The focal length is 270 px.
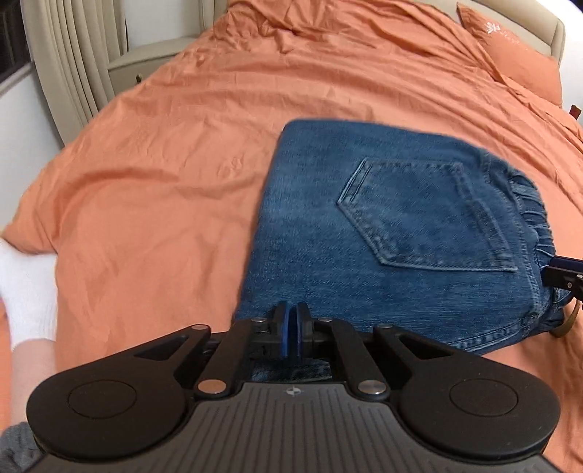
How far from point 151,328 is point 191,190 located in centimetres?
12.5

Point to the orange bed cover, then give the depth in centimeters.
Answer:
(164, 175), 24.0 centimeters

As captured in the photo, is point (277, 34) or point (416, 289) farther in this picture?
point (277, 34)

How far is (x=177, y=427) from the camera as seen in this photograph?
44 millimetres

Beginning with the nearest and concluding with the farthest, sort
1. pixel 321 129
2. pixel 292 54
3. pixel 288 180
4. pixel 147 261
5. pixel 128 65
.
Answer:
pixel 147 261 → pixel 288 180 → pixel 321 129 → pixel 292 54 → pixel 128 65

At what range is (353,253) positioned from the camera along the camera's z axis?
169mm

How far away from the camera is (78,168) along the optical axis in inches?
9.14

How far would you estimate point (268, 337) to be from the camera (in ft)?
0.331

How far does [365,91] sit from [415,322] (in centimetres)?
36.0

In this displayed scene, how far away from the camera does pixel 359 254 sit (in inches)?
6.63

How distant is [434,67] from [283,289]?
781 millimetres

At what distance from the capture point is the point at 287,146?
0.248m

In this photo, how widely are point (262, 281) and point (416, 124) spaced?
32.0 cm

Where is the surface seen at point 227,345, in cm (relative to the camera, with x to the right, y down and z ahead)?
(-2.0, 3.3, 8.2)

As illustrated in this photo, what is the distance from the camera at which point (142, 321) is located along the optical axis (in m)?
0.152

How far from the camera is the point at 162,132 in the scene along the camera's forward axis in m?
0.283

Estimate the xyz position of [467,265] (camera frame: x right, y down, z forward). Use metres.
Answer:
(0.126, 0.016, 0.165)

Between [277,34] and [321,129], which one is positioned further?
[277,34]
